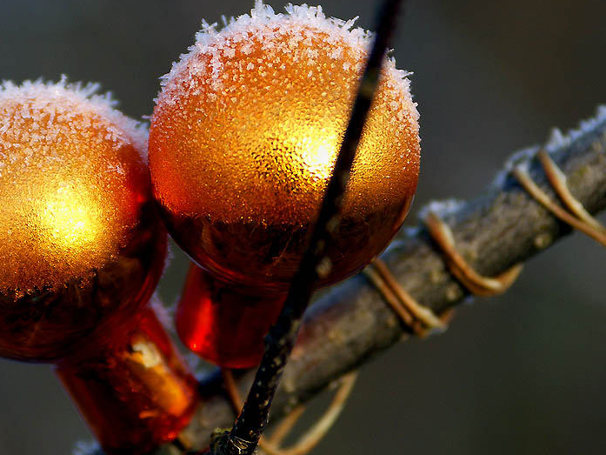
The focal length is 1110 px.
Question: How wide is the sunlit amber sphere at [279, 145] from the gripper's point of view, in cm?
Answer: It measures about 2.5 cm.

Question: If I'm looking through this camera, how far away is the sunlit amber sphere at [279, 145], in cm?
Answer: It's about 9.5 cm away.

